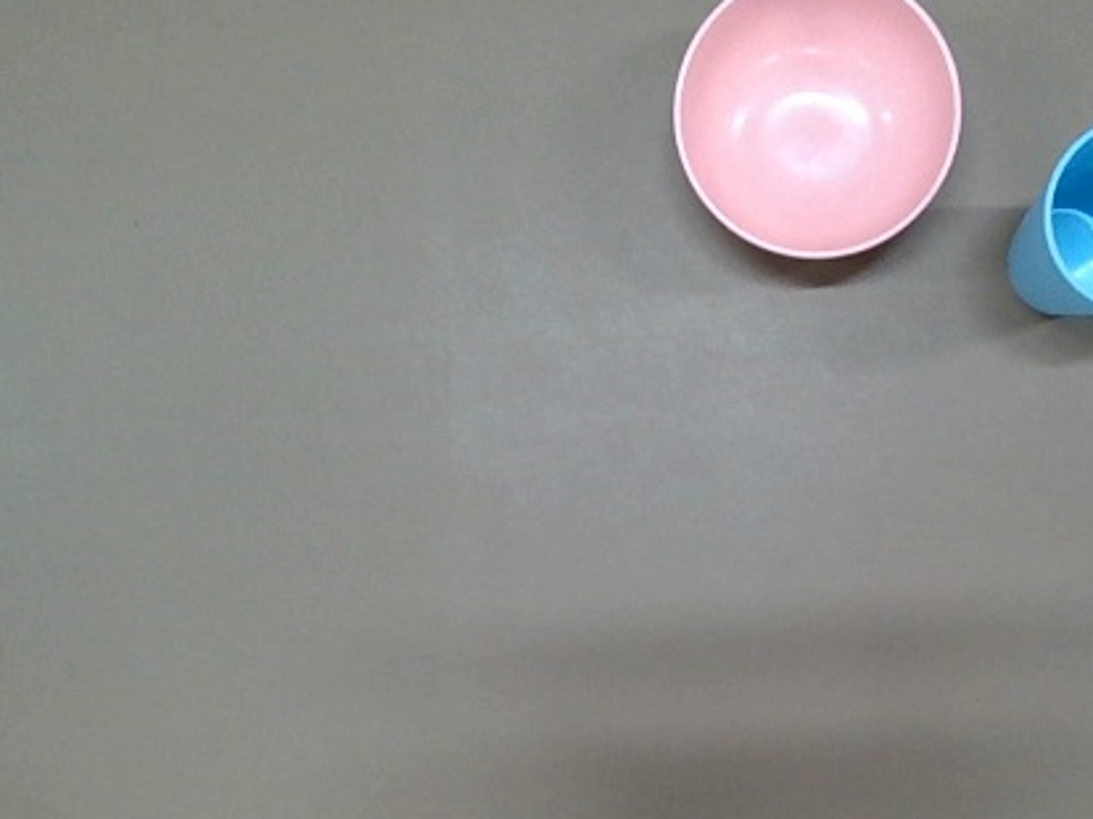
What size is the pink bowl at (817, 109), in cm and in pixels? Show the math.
True size ≈ 13.4 cm
Opposite edges: (715, 213), (920, 8)
Apparent size = √((920 - 715)² + (213 - 8)²) = 290 px
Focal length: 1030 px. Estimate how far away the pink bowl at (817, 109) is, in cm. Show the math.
Depth = focal length × true size / apparent size = 1030 × 13.4 / 290 = 47.6 cm
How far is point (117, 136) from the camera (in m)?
0.541
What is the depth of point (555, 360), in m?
0.546
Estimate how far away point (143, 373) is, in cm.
55.2
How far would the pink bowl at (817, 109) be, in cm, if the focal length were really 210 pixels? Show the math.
Depth = focal length × true size / apparent size = 210 × 13.4 / 290 = 9.7 cm
